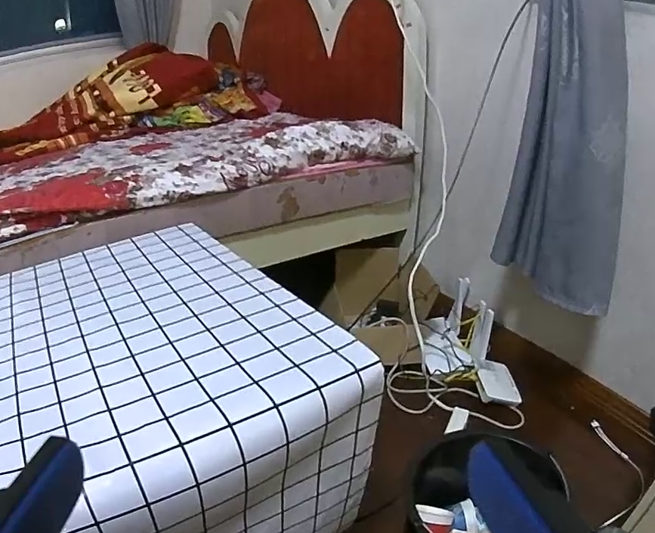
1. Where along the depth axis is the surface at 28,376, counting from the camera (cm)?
41.8 centimetres.
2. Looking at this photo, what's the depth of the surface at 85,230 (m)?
0.779 metres.
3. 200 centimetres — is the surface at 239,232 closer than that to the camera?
Yes.
